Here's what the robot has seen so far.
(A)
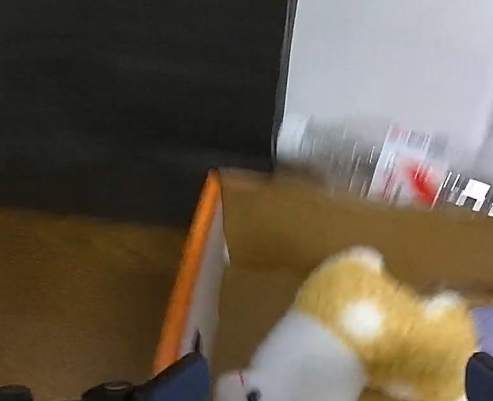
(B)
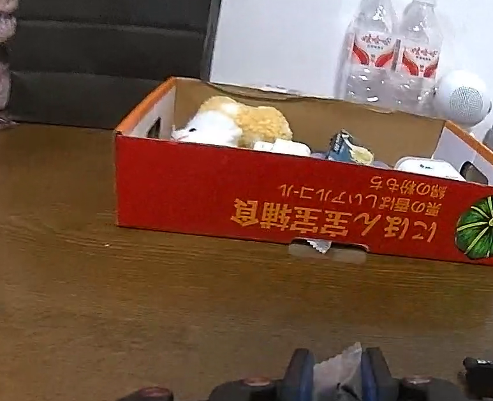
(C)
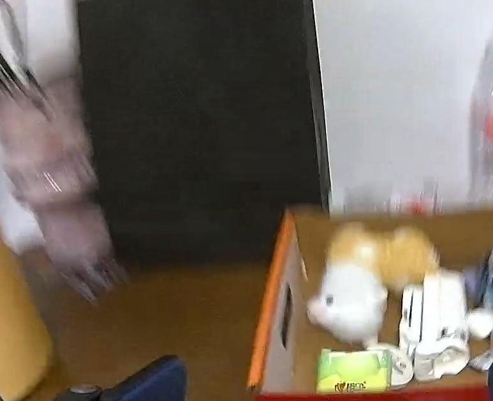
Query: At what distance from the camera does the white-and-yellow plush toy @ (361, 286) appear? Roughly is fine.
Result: Somewhere near 15 inches.
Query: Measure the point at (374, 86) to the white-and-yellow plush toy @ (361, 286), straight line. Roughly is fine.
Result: Just about 10 inches.
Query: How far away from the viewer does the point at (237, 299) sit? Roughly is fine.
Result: That's 19 inches.
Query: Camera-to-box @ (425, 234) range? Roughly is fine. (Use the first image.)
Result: It's about 10 inches away.
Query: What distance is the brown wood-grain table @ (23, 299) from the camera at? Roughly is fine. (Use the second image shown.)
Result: Close to 10 inches.
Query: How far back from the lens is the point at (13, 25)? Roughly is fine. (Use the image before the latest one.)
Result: The point at (13, 25) sits about 21 inches away.
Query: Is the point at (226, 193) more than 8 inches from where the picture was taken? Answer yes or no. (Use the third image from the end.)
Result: Yes.
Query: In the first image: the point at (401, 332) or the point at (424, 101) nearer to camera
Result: The point at (401, 332) is nearer the lens.
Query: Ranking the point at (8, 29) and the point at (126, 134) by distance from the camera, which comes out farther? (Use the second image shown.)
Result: The point at (8, 29) is deeper.
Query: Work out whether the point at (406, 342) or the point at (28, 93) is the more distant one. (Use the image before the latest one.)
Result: the point at (28, 93)
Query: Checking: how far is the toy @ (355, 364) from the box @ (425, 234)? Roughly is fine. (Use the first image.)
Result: roughly 4 inches
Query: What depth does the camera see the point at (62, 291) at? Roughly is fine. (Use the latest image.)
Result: 21 inches, roughly.
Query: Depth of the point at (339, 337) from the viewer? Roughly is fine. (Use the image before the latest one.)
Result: Estimated at 10 inches.
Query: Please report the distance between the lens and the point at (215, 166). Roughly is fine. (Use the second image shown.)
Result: It's 13 inches away.
